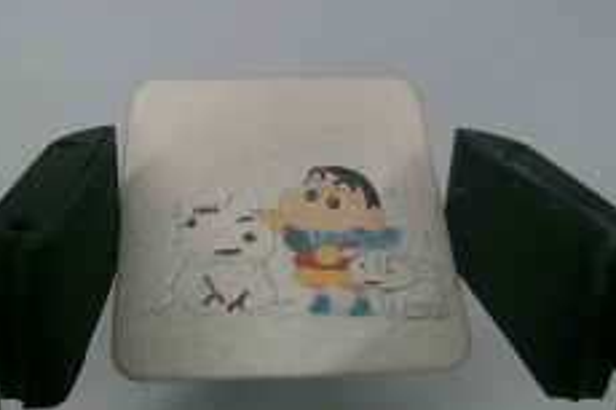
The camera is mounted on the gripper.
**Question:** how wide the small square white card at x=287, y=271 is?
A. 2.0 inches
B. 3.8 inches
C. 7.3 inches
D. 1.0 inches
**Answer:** A

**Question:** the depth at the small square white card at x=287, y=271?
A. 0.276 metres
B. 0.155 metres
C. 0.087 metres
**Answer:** C

